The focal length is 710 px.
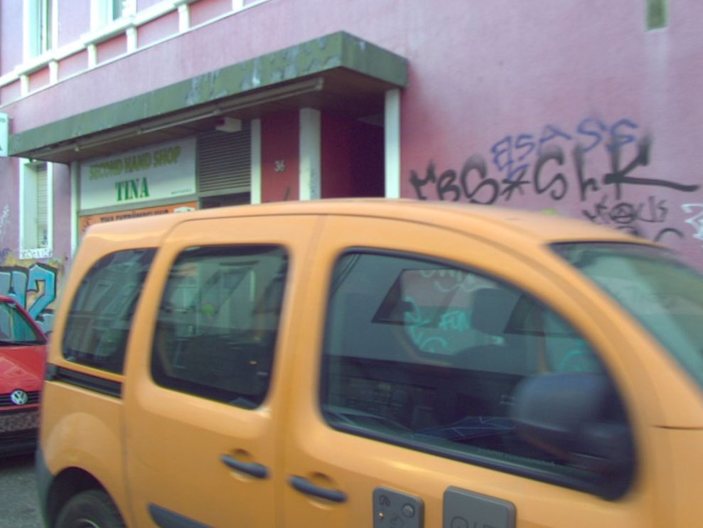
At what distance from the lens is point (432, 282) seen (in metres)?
1.96

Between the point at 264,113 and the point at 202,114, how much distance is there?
71 centimetres

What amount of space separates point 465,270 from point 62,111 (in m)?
11.4

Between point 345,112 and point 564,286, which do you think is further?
point 345,112

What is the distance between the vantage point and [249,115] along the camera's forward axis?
8.35 metres

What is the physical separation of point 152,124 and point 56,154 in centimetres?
290

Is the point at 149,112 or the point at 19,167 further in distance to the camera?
the point at 19,167

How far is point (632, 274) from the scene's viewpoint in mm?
1729

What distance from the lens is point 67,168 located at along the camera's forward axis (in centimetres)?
1169

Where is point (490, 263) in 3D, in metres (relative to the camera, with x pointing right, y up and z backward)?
(0.37, 0.00, -1.88)

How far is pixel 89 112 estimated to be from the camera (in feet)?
30.3

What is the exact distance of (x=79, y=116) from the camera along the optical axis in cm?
1137

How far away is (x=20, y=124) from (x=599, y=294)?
526 inches

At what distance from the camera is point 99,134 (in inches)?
369

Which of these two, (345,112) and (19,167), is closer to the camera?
(345,112)

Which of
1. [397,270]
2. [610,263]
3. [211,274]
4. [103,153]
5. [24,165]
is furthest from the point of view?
[24,165]

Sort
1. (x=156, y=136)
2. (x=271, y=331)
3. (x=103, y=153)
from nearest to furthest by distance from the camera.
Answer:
(x=271, y=331) < (x=156, y=136) < (x=103, y=153)

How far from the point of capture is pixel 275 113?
323 inches

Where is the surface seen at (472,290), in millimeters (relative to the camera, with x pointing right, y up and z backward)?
(323, -70, -1880)

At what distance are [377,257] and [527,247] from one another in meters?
0.51

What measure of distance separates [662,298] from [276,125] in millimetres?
6928

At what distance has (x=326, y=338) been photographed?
433 centimetres

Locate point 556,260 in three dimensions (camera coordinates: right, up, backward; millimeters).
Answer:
(479, 8, -1651)
